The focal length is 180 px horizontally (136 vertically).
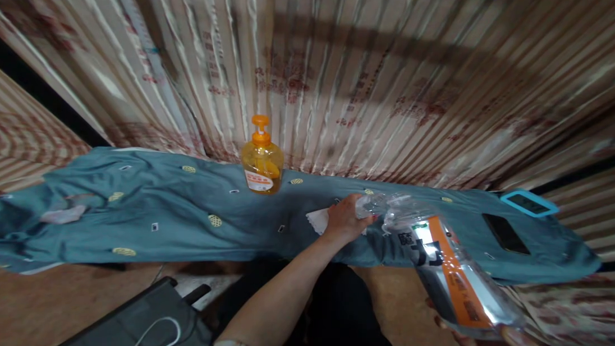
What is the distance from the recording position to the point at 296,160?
1.02 meters

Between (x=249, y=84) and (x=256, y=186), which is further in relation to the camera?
(x=249, y=84)

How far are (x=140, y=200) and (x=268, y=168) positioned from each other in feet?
1.04

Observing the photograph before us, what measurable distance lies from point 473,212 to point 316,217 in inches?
22.21

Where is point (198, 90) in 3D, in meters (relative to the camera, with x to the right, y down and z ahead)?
(-0.457, -0.457, 0.835)

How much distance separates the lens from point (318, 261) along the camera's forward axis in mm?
256

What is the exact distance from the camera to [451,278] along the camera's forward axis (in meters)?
0.20

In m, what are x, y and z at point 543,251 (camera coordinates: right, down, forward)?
(0.719, 0.318, 0.486)

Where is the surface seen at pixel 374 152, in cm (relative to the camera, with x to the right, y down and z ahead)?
(34.7, -13.8, 92.5)

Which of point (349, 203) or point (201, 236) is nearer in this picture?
point (349, 203)

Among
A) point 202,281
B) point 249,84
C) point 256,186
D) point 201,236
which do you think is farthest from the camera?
point 249,84

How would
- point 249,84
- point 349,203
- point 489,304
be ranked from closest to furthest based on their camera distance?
point 489,304 < point 349,203 < point 249,84

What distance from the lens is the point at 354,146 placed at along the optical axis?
0.91 meters

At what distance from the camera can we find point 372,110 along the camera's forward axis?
2.531 feet

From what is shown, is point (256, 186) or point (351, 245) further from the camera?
point (256, 186)

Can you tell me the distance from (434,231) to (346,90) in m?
0.73

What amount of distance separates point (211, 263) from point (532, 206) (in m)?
1.29

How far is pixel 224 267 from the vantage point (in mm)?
723

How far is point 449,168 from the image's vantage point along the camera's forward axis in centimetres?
106.9

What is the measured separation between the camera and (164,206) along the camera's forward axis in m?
0.44

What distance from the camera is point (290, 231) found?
42.5cm

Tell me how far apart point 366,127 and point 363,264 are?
732mm

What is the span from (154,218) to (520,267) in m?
0.95
